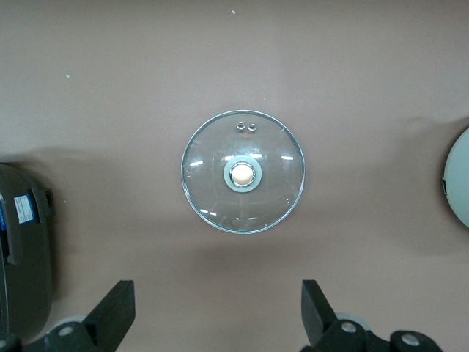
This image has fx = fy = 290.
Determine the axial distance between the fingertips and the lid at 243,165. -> 34.4 centimetres
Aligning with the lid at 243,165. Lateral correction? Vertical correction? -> right: 2.2 centimetres; up: 5.7 centimetres
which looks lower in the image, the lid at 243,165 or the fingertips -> the fingertips
